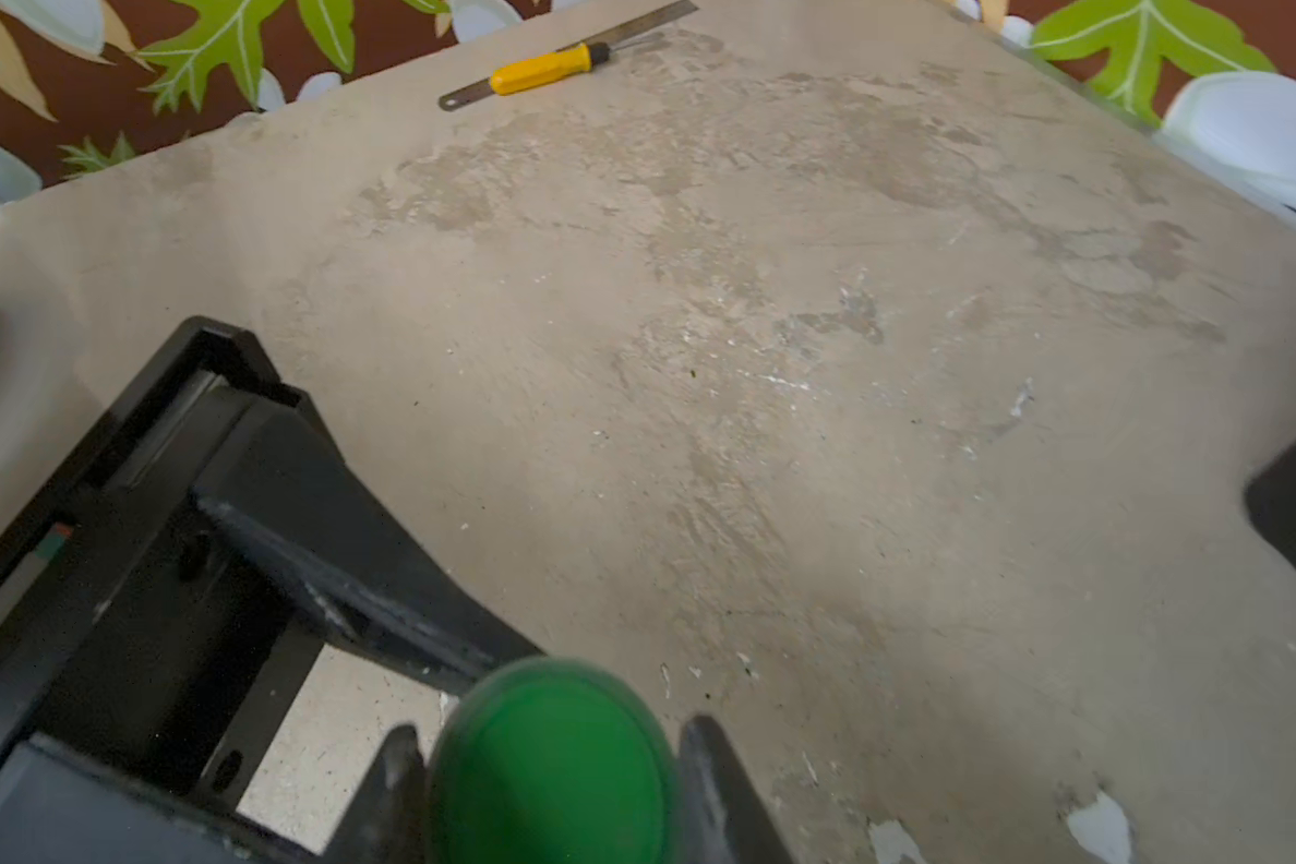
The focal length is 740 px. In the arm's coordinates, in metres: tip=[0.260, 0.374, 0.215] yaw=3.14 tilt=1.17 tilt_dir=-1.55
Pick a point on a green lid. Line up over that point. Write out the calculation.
Green lid: at (549, 771)
Where the gripper would land: (546, 765)
Error right in the picture ≈ 0.000 m
Error up in the picture ≈ -0.002 m
Picture right, in the arm's axes = (cos(yaw), sin(yaw)) = (cos(3.14), sin(3.14)) = (-1.000, 0.002)
Picture up, in the arm's axes = (-sin(yaw), cos(yaw)) = (-0.002, -1.000)
Move = error right × picture right + error up × picture up = 0.000 × (-1.000, 0.002) + (-0.002) × (-0.002, -1.000) = (0.000, 0.002) m
Goal = tip + move = (0.260, 0.374) + (0.000, 0.002) = (0.260, 0.376) m
Length of the move = √(0.000² + 0.002²) = 0.002 m
Already lined up (within 0.02 m)? 0.002 < 0.02, so yes
